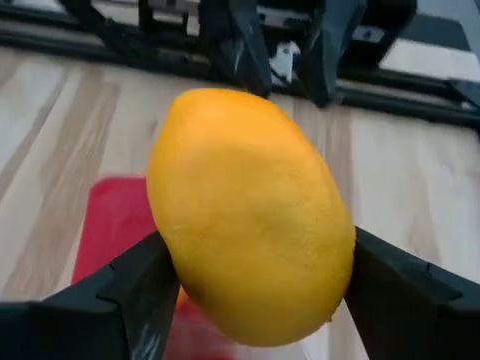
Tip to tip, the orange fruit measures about 7 centimeters.
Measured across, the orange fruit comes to 5 centimeters.
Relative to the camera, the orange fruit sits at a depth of 8 centimeters.
